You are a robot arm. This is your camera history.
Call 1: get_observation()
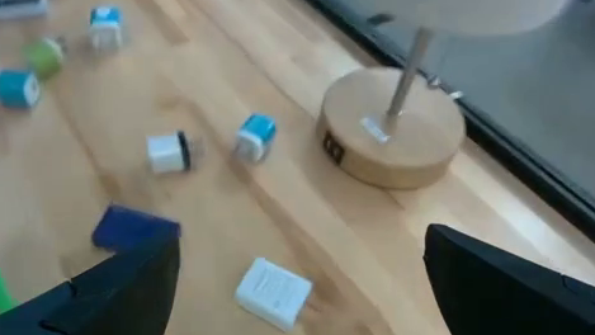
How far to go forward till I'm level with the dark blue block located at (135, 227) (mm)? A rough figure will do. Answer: About 196 mm.
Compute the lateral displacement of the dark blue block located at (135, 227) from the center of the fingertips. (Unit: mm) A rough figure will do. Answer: 120 mm to the left.
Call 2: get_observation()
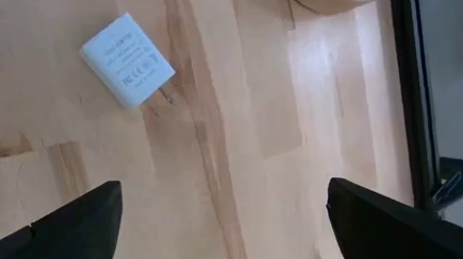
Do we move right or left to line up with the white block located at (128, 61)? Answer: Left.
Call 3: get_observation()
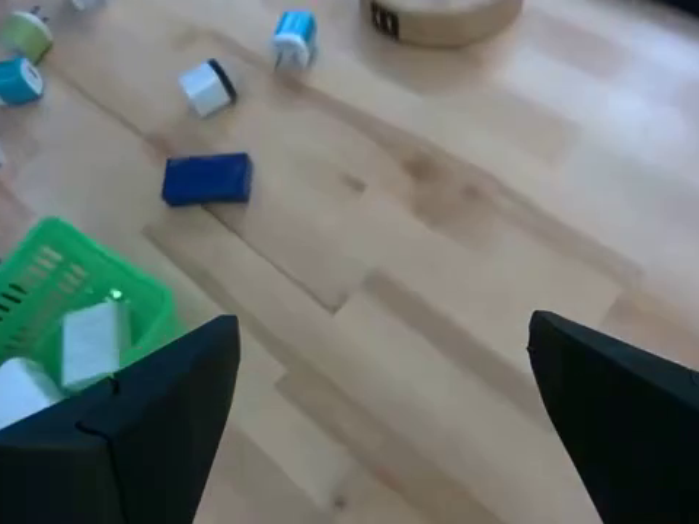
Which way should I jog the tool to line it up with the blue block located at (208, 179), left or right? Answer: Left.
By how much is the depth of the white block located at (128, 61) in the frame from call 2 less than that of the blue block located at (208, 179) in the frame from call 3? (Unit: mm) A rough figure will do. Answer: 136 mm.
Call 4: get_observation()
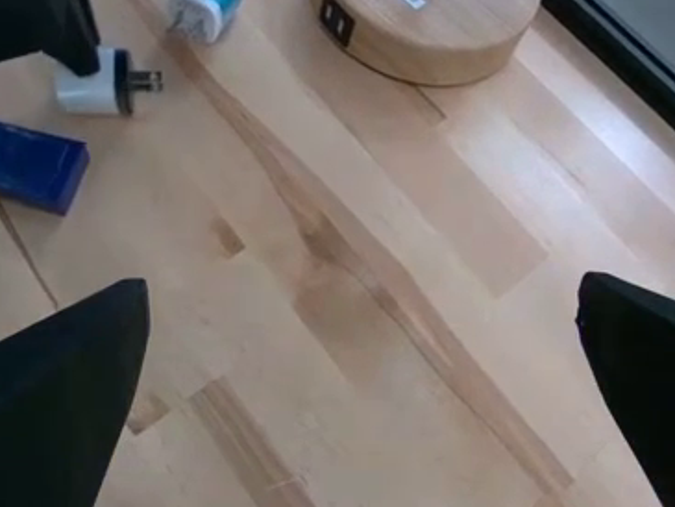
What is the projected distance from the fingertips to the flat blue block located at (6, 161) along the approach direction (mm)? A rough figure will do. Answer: About 172 mm.
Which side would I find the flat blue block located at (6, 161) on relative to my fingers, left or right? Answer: Left.
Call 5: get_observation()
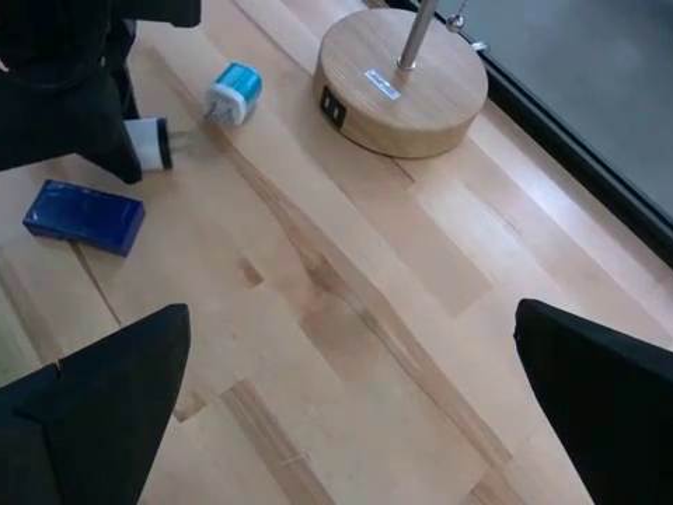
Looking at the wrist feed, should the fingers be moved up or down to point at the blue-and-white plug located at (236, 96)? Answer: Up.
